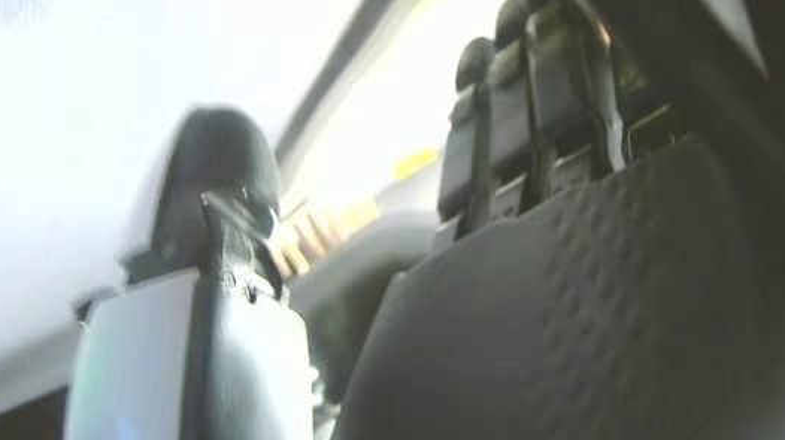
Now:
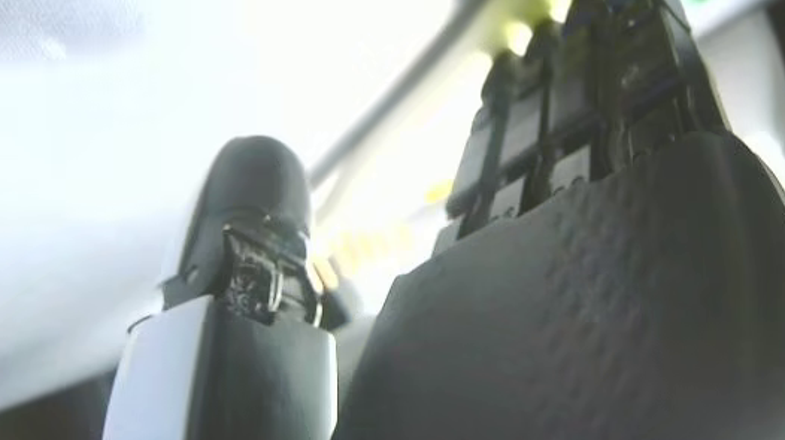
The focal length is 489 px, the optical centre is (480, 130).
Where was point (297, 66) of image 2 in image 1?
[198, 31]
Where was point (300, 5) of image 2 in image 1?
out of view
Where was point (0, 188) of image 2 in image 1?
out of view
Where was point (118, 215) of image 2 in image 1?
[40, 211]
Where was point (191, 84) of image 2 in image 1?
[75, 59]
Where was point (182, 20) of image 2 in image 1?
out of view
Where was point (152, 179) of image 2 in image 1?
[66, 169]
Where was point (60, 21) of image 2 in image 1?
out of view
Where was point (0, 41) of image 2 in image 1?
out of view
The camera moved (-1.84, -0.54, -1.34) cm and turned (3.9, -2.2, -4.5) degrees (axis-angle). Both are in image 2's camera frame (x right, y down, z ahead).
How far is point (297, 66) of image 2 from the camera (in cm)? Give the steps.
In image 1: (198, 31)
Lens distortion: small
With the camera's turn undone = (198, 31) rotated by (-3.9, 2.2, 4.5) degrees = (233, 47)
Parallax in x = 233 - 297 = -64 px
Pixels from centre = 233 - 480 = -247 px
Depth = (focal length * move right - pixels from centre * move ahead) / parallax = (489 * (-1.84) - (-247) * (-1.34)) / (-64) = (-899.76 - 330.98) / (-64) = -1230.74 / (-64) = 19.2 cm
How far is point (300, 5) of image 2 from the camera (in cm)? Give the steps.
In image 1: out of view, so can't triangulate
Estimated depth ~ 16.0 cm
